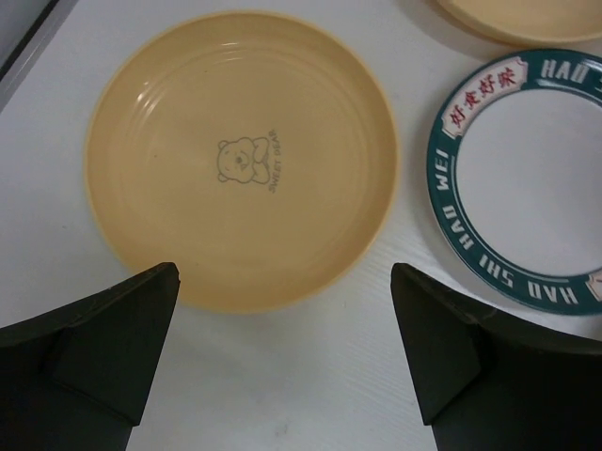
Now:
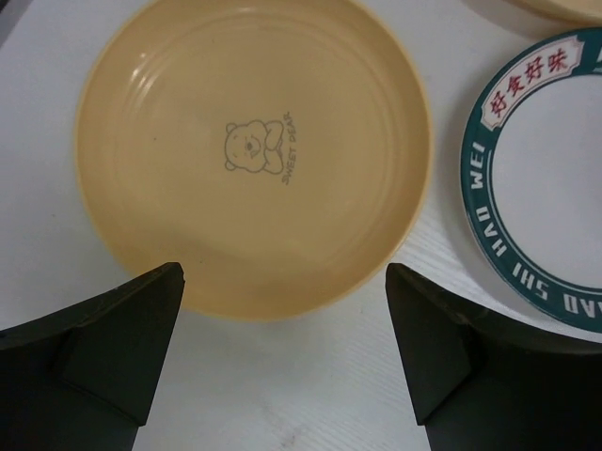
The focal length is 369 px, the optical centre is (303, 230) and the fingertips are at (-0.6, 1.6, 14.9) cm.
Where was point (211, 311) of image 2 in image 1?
[205, 308]
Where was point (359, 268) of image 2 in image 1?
[340, 262]
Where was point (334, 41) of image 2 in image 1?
[311, 68]
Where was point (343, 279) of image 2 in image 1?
[325, 273]
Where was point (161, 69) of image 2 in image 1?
[161, 95]
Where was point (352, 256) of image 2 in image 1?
[332, 253]
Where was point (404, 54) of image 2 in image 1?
[371, 75]
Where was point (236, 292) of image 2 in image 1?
[228, 291]
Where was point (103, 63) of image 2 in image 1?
[111, 91]
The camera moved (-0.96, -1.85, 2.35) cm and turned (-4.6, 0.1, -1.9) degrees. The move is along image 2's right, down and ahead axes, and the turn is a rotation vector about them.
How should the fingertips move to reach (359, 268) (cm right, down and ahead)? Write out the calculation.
In image 1: (340, 262)
Lens distortion: small
With the camera's turn undone = (340, 262) rotated by (4.6, -0.1, 1.9) degrees = (339, 233)
Disparity in y = 233 - 268 = -35 px
Pixels from centre = 233 - 230 = 3 px
Depth = (focal length · move down - pixels from centre · move ahead) / disparity = (369 · (-1.85) - 3 · 2.35) / (-35) = (-682.65 - 7.05) / (-35) = -689.7 / (-35) = 19.7 cm
Right of the camera = (x - centre x) · depth / focal length = (359 - 303) · 19.7 / 369 = 3.0 cm
Down from the camera = (y - centre y) · depth / focal length = (268 - 230) · 19.7 / 369 = 2.0 cm
Offset = (right, down, depth) - fingertips = (3.0, 2.0, 19.7) - (-0.6, 1.6, 14.9) = (3.6, 0.4, 4.8) cm
Between the fingers? no
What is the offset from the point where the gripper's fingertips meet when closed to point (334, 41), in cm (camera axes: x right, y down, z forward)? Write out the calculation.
In image 1: (311, 68)
Lens distortion: small
With the camera's turn undone = (311, 68) rotated by (4.6, -0.1, 1.9) degrees = (317, 32)
Disparity in x = 317 - 334 = -17 px
Pixels from centre = 317 - 303 = 14 px
Depth = (focal length · move right - pixels from centre · move ahead) / disparity = (369 · (-0.96) - 14 · 2.35) / (-17) = (-354.24 - 32.9) / (-17) = -387.14 / (-17) = 22.8 cm
Right of the camera = (x - centre x) · depth / focal length = (334 - 303) · 22.8 / 369 = 1.9 cm
Down from the camera = (y - centre y) · depth / focal length = (41 - 230) · 22.8 / 369 = -11.7 cm
Offset = (right, down, depth) - fingertips = (1.9, -11.7, 22.8) - (-0.6, 1.6, 14.9) = (2.5, -13.3, 7.9) cm
Between the fingers? no
